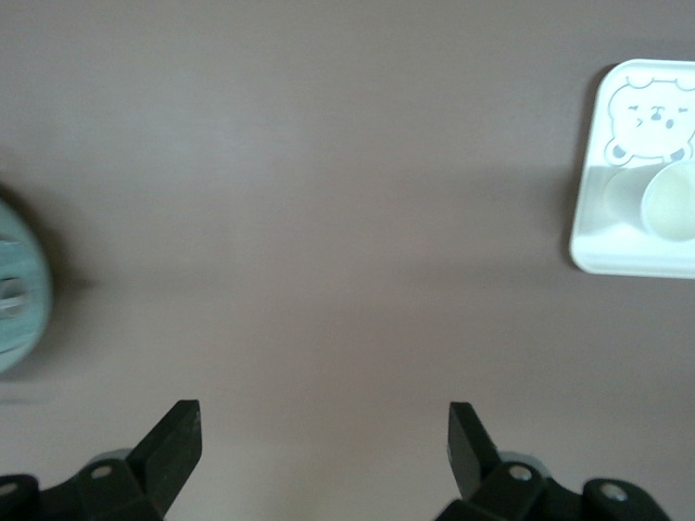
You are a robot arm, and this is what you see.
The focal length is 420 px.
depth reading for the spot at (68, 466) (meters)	0.560
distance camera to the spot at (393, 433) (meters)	0.535
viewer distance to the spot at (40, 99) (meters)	0.450
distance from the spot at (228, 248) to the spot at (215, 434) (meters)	0.249
